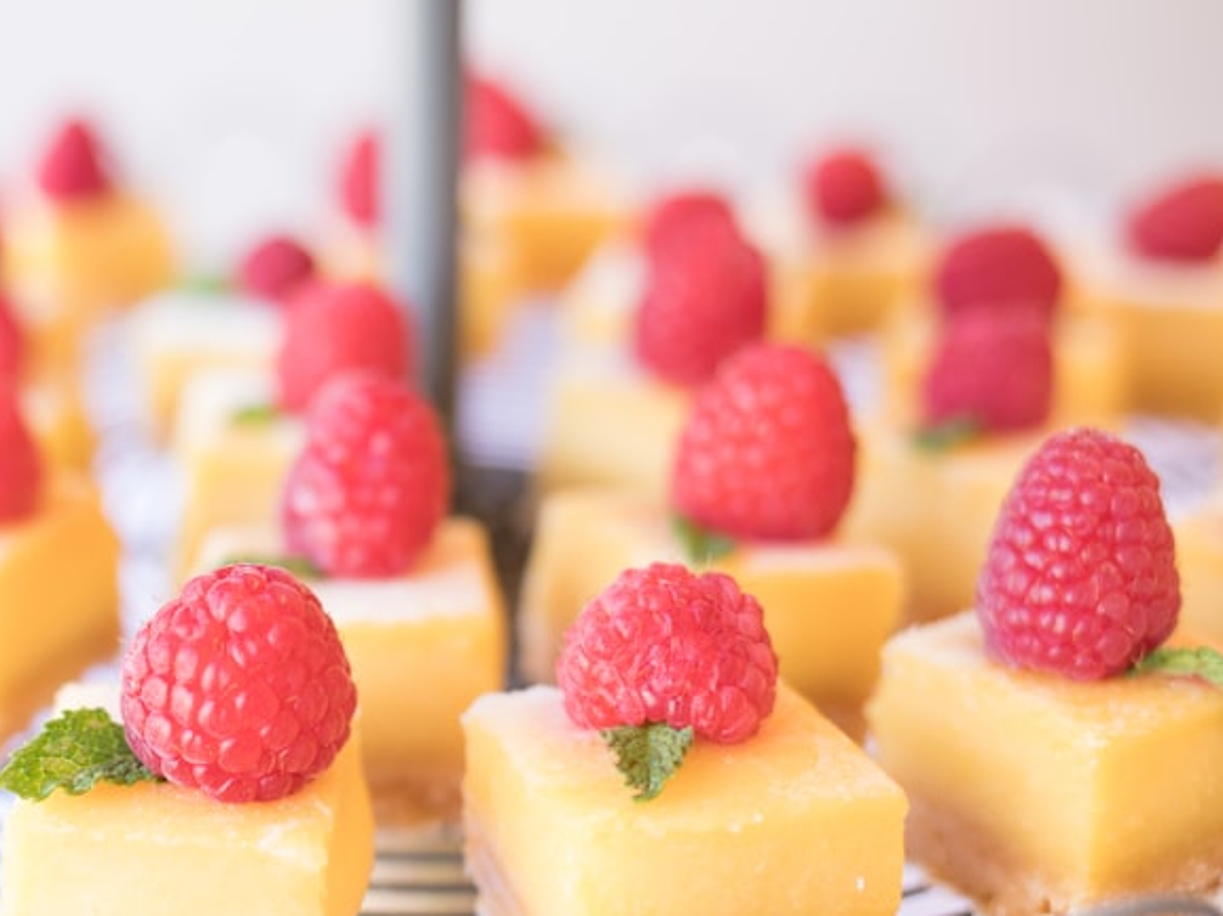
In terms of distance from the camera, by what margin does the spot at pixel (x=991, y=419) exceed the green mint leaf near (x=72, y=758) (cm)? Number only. 9
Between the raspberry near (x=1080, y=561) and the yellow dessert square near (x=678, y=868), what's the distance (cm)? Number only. 5
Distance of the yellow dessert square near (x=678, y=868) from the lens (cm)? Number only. 26
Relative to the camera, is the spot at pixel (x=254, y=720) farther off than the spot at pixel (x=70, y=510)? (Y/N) N
